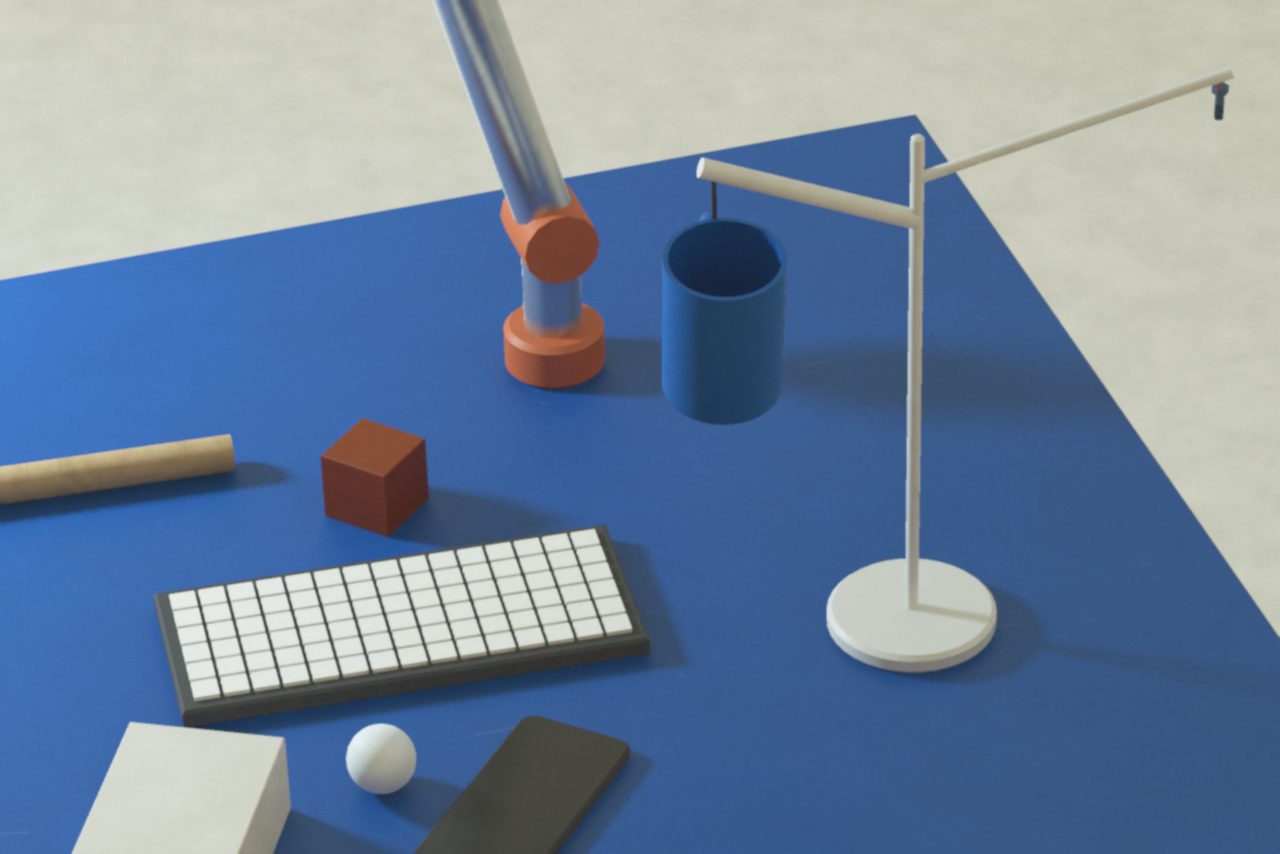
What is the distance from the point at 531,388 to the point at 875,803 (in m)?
0.51

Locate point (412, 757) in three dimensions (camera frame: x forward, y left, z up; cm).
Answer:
(285.0, 14.0, -20.3)

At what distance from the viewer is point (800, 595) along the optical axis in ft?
9.91

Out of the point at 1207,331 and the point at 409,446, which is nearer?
the point at 409,446

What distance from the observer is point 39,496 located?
10.232 feet

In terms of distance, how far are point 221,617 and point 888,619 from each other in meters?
0.43

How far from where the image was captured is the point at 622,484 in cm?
312.7

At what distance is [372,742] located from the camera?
9.321 feet

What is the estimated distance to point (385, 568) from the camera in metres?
3.03

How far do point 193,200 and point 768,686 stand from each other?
2.10 m

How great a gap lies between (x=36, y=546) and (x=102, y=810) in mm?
358

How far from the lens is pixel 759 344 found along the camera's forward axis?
278.3cm

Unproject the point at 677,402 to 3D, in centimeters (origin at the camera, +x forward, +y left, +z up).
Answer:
(282.5, -2.3, 1.5)

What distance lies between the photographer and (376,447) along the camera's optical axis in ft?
10.11

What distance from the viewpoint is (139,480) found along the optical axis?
312.8cm

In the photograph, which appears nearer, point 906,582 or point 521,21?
point 906,582

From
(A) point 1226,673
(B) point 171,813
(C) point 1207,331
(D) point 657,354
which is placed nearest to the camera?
(B) point 171,813

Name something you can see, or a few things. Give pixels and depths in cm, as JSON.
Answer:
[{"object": "bolt", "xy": [1219, 100], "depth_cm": 279.3}, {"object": "ball", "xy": [381, 759], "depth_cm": 283.7}]
